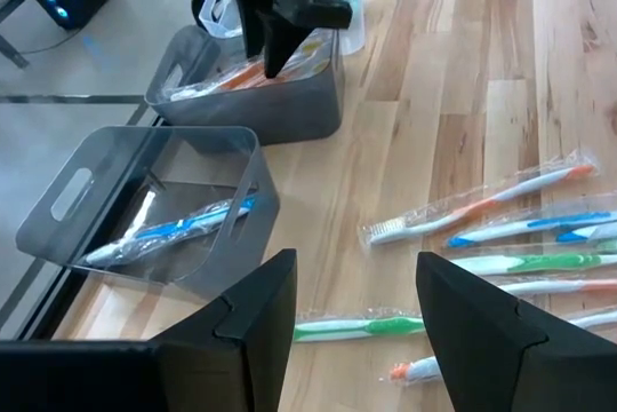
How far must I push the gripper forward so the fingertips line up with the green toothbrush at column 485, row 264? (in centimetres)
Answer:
Approx. 14.7 centimetres.
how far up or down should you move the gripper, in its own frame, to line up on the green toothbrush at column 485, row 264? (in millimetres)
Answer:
It's 77 millimetres down in the gripper's frame.
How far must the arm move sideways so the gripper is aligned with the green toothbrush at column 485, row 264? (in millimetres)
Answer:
Should be 109 millimetres to the right.
